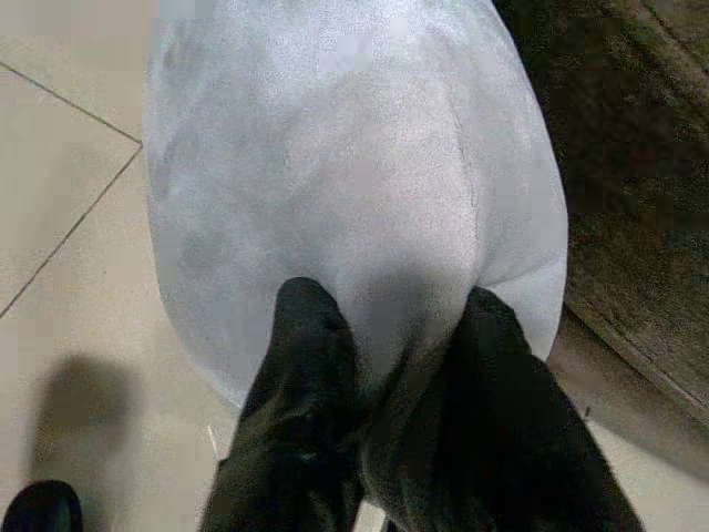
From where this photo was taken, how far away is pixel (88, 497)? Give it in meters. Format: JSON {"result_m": 0.489}
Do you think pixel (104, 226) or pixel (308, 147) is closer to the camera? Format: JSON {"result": "pixel (308, 147)"}
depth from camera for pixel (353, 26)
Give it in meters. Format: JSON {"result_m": 0.087}
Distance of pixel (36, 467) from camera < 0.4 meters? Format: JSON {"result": false}
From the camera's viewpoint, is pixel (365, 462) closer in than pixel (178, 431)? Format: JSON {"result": true}
